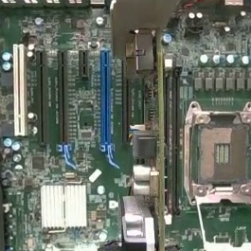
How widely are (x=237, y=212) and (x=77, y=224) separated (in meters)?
0.161

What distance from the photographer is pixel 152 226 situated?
135 mm

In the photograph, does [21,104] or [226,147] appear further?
[226,147]

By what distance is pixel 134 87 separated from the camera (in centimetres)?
36.9

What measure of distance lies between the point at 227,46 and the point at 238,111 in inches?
2.54

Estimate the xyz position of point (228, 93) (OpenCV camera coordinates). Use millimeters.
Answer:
(103, -32, 375)

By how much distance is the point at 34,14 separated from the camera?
367 millimetres

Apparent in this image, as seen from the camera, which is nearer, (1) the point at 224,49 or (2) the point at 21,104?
(2) the point at 21,104

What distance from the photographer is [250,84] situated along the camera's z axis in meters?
0.370

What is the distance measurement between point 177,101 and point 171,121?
0.020 m

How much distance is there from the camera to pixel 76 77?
367 mm

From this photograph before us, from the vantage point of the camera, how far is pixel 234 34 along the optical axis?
1.232 feet

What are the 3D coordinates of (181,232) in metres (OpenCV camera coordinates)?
(0.057, 0.108, 0.373)

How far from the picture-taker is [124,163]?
37.0 cm

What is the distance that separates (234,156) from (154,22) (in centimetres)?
27.1

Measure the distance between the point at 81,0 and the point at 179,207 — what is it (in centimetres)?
22.0

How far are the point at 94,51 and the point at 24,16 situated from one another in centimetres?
7.6

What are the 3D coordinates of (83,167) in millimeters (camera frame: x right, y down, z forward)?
(-41, 42, 368)

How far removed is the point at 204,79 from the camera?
0.372 m

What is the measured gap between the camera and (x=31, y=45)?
0.355 m
